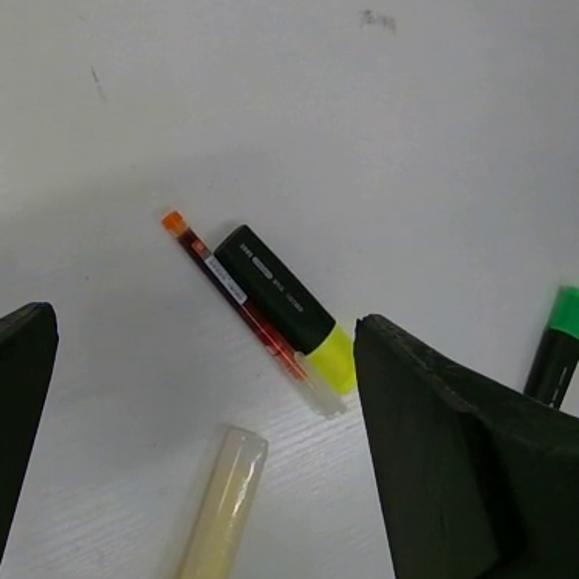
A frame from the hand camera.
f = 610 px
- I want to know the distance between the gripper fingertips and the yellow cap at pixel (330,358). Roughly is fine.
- About 19 centimetres straight-line.
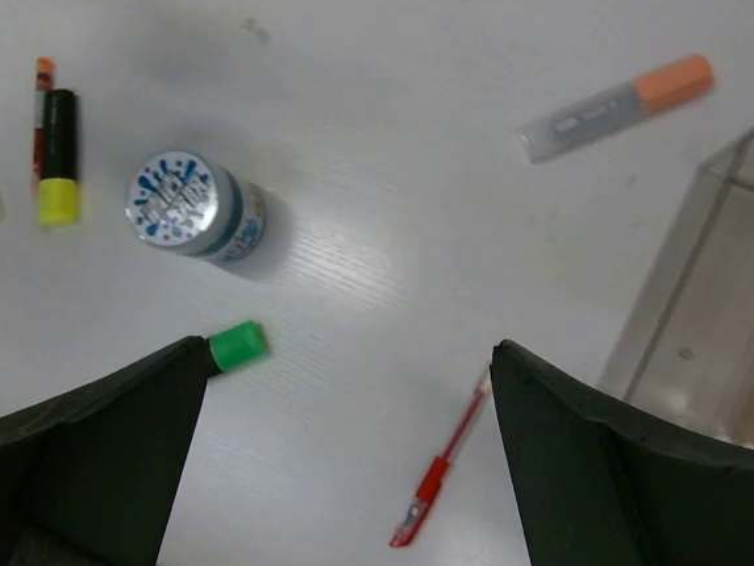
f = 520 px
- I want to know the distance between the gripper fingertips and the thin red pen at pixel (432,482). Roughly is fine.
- About 22 centimetres straight-line.
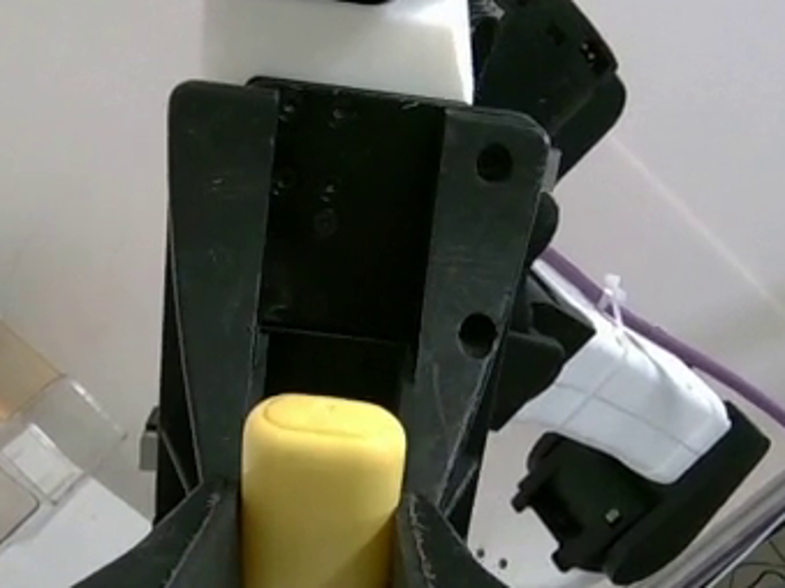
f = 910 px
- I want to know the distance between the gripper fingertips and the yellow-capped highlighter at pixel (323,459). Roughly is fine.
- About 2 centimetres straight-line.
